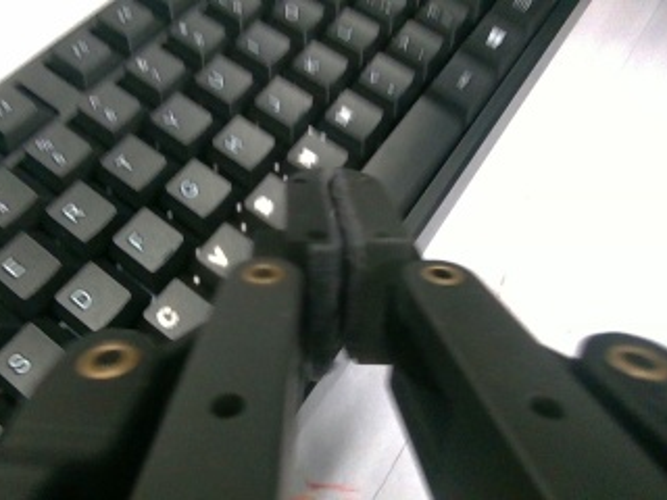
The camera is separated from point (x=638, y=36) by 19.3 centimetres.
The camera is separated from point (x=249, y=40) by 14.0 centimetres.
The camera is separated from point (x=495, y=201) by 15.2 centimetres.
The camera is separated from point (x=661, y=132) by 17.3 centimetres.
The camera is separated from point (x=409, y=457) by 11.6 centimetres.
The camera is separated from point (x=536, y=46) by 16.3 centimetres.
